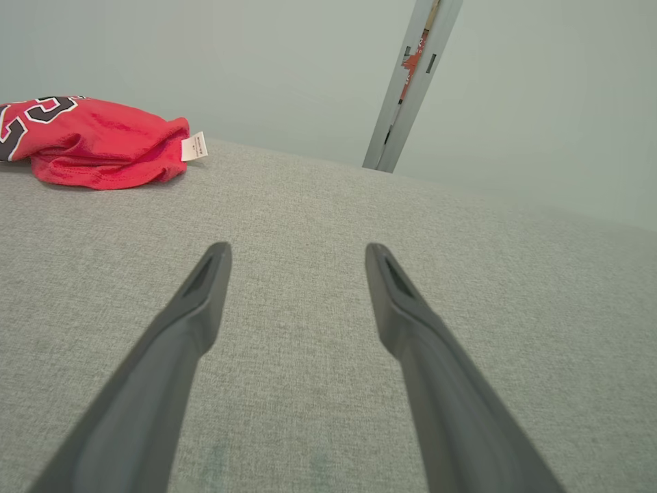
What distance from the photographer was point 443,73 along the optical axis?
665 millimetres

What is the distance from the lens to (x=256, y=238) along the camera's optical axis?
0.866ft

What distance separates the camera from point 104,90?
1.998 feet

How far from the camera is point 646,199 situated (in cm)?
88.6

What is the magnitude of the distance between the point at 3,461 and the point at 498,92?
2.797ft

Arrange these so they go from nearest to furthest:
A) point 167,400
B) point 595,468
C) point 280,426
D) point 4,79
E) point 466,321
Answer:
point 167,400 → point 280,426 → point 595,468 → point 466,321 → point 4,79

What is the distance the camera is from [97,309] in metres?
0.183

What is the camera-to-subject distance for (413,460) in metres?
0.176

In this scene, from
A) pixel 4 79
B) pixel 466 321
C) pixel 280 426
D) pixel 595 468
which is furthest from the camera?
pixel 4 79

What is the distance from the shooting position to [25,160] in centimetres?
28.1

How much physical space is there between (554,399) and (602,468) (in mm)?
41

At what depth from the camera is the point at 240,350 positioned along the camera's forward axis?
19.0 cm

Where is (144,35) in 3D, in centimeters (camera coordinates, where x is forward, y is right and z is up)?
(56.3, -34.1, 39.7)

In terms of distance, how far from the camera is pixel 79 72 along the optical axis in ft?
1.919

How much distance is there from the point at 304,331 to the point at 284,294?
3.1cm

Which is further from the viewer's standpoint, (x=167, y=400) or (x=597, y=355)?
(x=597, y=355)

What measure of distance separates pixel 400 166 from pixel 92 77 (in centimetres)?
67.7

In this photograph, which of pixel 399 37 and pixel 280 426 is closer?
pixel 280 426

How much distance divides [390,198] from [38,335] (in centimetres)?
33.5

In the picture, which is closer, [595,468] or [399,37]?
[595,468]

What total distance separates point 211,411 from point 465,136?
0.756 metres

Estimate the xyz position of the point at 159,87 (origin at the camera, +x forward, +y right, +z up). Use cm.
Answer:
(61.9, -33.8, 32.2)

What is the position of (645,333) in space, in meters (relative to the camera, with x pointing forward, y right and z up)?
(0.303, 0.268, -0.074)
